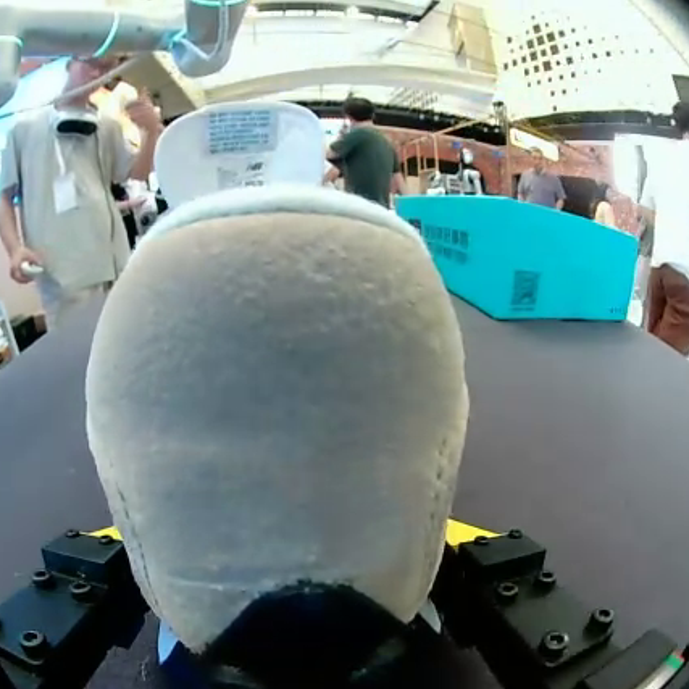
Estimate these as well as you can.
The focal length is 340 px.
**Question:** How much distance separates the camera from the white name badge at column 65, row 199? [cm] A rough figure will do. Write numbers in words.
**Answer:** seventy-three centimetres

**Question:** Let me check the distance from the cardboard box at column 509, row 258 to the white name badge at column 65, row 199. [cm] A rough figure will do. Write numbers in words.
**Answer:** one hundred eleven centimetres

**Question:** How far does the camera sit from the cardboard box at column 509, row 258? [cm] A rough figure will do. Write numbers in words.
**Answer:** thirty centimetres

